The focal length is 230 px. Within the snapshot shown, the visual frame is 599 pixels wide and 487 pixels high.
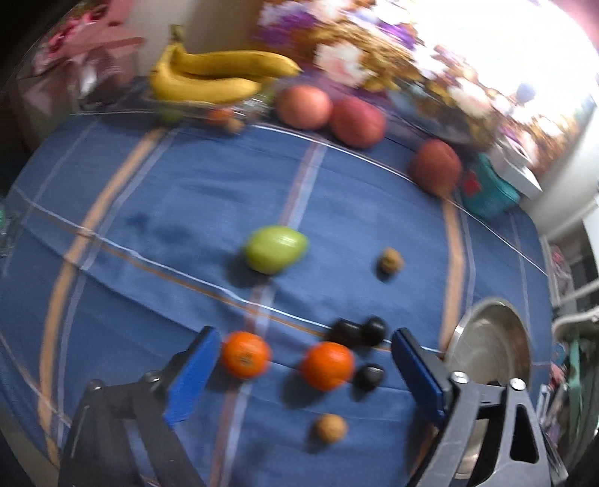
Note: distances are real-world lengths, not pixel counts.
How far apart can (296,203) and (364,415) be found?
0.722ft

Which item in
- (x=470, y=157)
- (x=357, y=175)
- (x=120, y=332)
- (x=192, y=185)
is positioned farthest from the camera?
(x=470, y=157)

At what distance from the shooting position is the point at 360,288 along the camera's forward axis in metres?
0.22

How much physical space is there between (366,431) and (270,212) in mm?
234

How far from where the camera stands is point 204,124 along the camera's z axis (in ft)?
0.81

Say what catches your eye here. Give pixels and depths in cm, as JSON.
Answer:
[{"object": "teal box", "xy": [486, 195], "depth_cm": 26.2}]

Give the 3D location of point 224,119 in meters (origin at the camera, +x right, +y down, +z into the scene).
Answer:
(-0.099, -0.181, 0.236)

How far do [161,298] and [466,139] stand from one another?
474mm

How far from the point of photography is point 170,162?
0.736ft

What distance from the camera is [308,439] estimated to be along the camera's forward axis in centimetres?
15.7

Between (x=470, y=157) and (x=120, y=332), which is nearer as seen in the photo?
(x=120, y=332)

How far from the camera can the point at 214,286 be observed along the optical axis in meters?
0.19

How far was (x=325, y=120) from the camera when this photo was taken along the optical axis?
270 millimetres

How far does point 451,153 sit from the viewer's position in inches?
9.62

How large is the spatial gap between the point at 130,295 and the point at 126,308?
0.044 feet

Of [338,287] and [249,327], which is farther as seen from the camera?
[338,287]

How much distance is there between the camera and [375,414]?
0.17 m

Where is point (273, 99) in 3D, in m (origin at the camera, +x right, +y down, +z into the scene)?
(-0.041, -0.228, 0.260)
